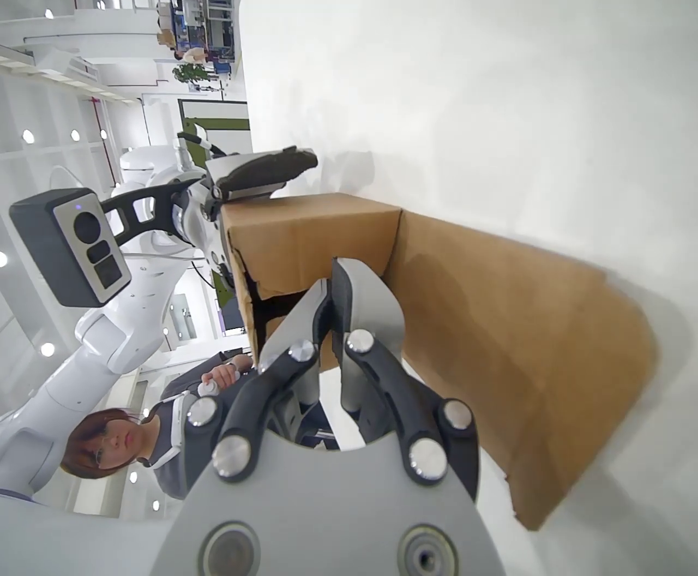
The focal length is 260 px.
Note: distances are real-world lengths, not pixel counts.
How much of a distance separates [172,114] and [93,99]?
174.0cm

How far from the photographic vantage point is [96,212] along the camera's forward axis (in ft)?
0.479

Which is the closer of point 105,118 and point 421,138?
point 421,138

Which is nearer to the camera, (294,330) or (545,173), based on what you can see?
(545,173)

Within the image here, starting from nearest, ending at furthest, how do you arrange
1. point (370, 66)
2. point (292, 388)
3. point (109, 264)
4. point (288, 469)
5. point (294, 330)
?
1. point (288, 469)
2. point (292, 388)
3. point (294, 330)
4. point (370, 66)
5. point (109, 264)

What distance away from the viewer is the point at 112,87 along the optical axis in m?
4.740

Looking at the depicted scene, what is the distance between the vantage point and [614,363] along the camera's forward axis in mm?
56

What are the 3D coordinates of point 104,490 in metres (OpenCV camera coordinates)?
(-3.236, 2.958, 3.058)

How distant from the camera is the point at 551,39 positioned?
56 millimetres

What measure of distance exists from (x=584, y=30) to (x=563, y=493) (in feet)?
0.400

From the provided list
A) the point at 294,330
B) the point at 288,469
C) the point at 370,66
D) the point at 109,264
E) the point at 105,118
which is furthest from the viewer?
the point at 105,118

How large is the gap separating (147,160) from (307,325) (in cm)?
27.1

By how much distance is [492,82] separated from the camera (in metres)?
0.073

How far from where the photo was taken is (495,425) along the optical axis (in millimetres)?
90

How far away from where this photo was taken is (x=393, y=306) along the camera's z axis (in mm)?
97

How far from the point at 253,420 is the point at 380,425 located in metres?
0.037

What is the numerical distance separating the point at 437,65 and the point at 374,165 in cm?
5.6

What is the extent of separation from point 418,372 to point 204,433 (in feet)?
0.334

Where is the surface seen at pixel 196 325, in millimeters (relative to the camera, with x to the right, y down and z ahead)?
(-3230, 1148, 5541)

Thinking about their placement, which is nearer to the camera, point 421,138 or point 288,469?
point 288,469

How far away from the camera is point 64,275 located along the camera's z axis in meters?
0.136

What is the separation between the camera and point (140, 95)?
4972mm

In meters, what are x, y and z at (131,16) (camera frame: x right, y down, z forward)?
(-3.283, -3.963, 3.503)
